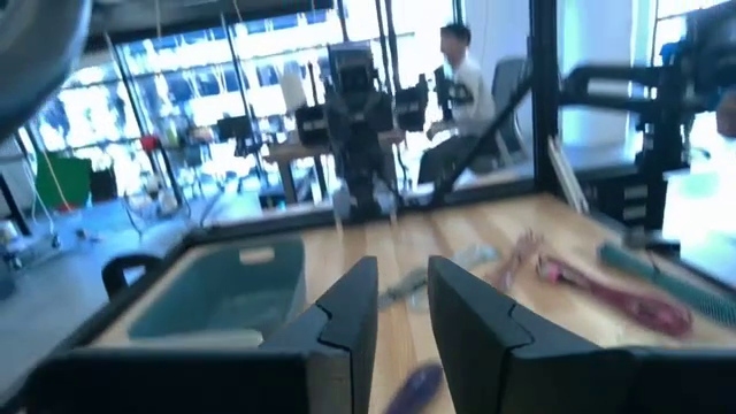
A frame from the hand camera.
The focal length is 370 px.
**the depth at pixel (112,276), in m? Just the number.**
0.64

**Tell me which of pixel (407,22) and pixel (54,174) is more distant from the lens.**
pixel (54,174)

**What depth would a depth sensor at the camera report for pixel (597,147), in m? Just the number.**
3.96

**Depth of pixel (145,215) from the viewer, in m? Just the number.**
4.04

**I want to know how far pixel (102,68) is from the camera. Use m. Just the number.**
4.18

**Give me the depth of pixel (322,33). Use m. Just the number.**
4.11

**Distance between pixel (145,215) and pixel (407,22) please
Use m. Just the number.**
3.40

